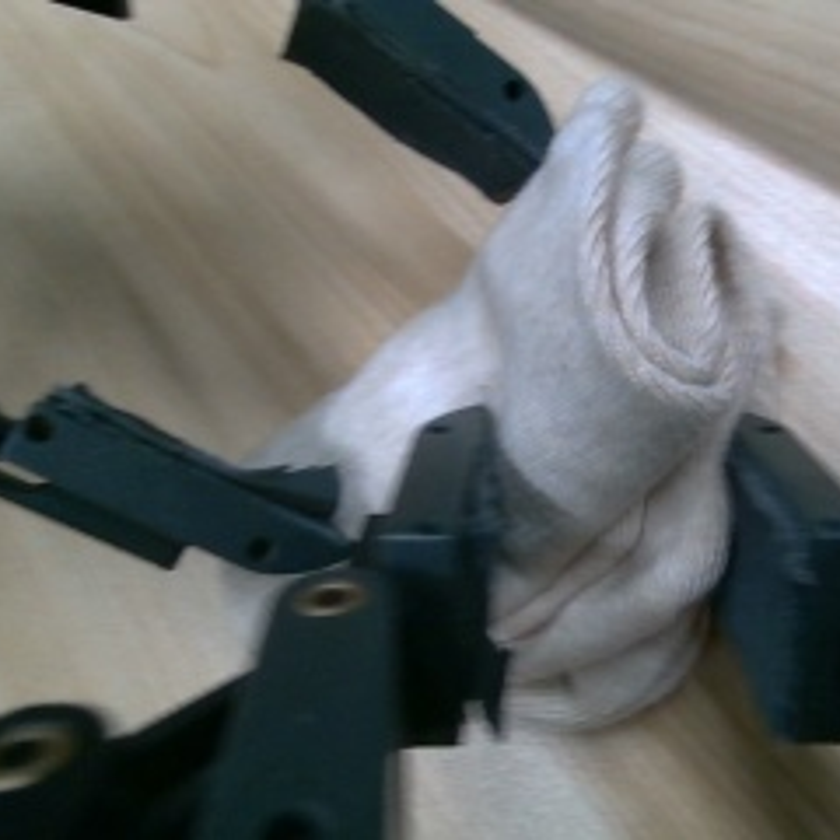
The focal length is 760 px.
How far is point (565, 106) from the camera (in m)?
0.148
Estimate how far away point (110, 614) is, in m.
0.143
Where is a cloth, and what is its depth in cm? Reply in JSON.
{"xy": [600, 330], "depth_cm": 7.2}
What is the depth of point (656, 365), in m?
0.071
